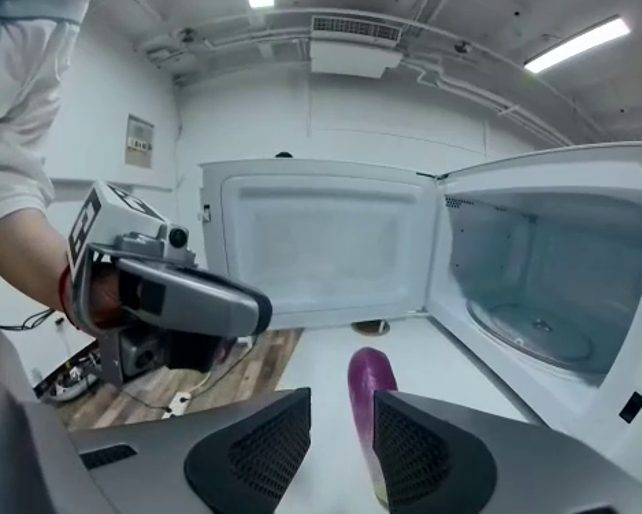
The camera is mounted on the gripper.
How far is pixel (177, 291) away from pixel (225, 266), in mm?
185

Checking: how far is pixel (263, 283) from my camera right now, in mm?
296

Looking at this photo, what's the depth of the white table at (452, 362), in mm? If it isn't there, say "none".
224

